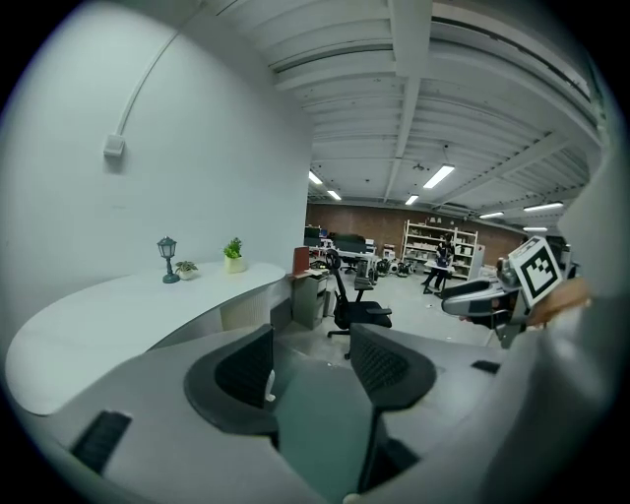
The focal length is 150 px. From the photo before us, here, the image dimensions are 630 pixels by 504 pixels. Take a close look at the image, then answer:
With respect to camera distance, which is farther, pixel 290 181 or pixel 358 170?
pixel 358 170

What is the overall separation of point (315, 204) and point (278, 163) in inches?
165.17

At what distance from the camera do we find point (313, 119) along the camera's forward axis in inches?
70.71

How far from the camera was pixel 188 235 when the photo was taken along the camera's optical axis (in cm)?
73.3

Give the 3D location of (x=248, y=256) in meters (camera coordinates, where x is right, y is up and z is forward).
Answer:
(-0.586, -0.036, 1.237)

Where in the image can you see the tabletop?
(107,320)

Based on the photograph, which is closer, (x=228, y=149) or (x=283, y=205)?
(x=228, y=149)

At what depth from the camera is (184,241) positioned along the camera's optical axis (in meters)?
0.71

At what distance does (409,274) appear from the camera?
489.6 cm

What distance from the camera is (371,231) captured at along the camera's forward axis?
5159mm

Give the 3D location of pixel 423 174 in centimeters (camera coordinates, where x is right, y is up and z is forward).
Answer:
(264.0, 190.1, 292.2)

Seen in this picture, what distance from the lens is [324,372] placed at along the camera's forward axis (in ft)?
3.16

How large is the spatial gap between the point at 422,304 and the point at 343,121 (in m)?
3.73

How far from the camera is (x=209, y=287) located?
52.2 cm

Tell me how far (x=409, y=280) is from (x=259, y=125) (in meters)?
5.33

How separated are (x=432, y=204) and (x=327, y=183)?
3927 mm

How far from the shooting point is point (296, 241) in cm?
202.7

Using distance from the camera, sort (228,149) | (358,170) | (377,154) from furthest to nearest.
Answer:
(358,170) > (377,154) > (228,149)
